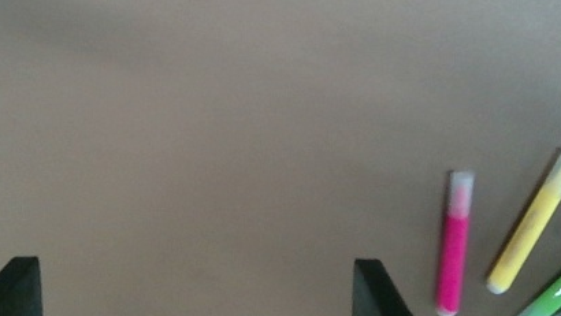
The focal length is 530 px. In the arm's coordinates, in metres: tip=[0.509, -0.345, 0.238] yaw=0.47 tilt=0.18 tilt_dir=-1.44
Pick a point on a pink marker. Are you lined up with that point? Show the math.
Pink marker: pixel (456, 223)
Going straight down, the gripper lands at: (235, 92)
Error right in the image ≈ 0.170 m
Error up in the image ≈ -0.107 m
Image right, in the arm's axes = (cos(yaw), sin(yaw)) = (cos(0.47), sin(0.47)) = (0.892, 0.453)
Image up, in the arm's axes = (-sin(yaw), cos(yaw)) = (-0.453, 0.892)
Move = error right × image right + error up × image up = 0.170 × (0.892, 0.453) + (-0.107) × (-0.453, 0.892) = (0.200, -0.018) m
Goal = tip + move = (0.509, -0.345) + (0.200, -0.018) = (0.709, -0.363) m
Length of the move = √(0.200² + (-0.018)²) = 0.201 m
Lined up (within 0.02 m)? 0.201 ≥ 0.02, so no
